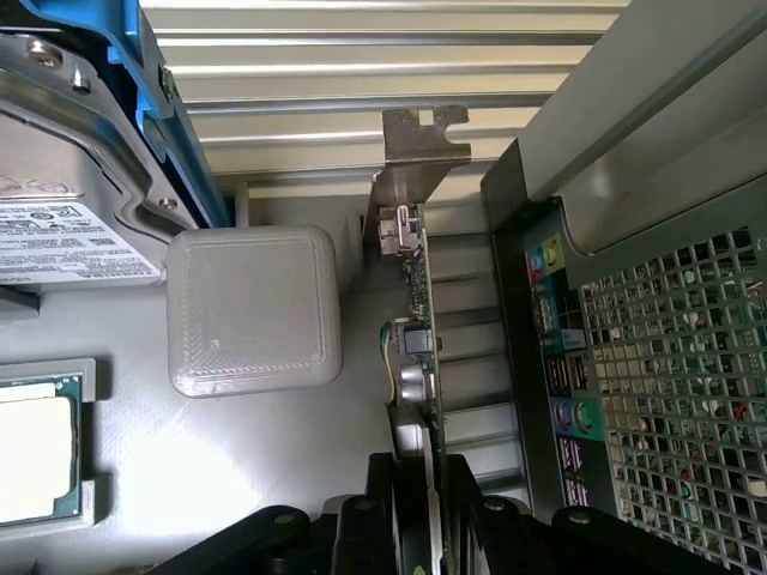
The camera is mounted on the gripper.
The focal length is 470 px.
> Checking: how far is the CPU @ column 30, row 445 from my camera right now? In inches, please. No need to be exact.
7in
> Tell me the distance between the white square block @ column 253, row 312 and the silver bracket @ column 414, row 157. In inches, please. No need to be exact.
2in
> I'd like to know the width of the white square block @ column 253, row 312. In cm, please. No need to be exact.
3cm
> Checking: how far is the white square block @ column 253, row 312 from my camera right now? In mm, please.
79mm
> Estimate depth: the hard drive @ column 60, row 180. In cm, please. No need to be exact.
11cm
